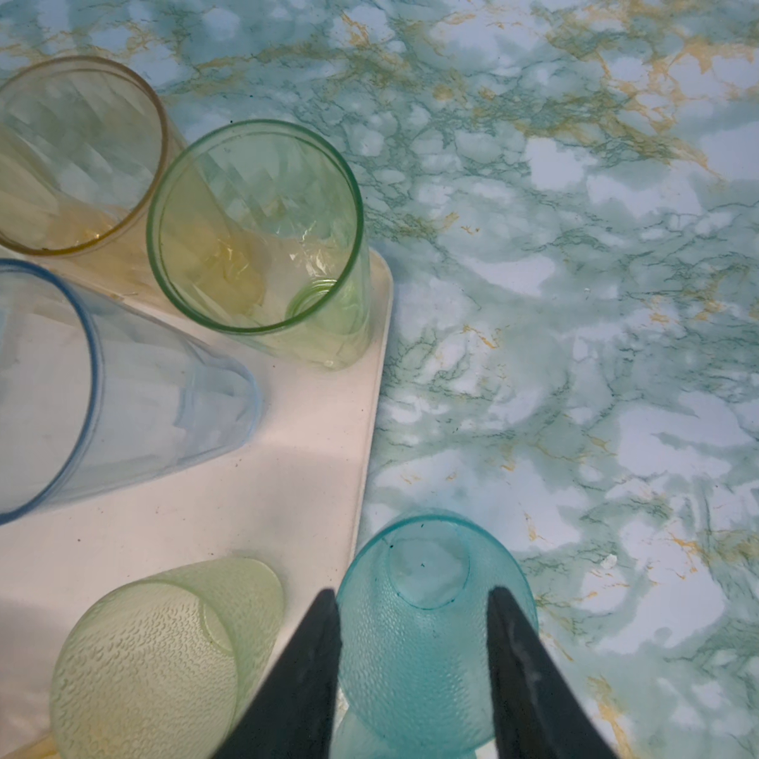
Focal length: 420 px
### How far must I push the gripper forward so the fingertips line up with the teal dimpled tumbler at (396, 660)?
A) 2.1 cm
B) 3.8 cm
B)

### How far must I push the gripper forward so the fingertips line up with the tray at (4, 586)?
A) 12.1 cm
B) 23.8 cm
A)

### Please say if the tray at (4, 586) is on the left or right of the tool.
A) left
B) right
A)

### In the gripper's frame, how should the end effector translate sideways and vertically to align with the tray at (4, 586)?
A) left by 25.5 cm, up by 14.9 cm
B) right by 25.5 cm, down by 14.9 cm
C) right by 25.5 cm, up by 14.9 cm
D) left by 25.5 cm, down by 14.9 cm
D)

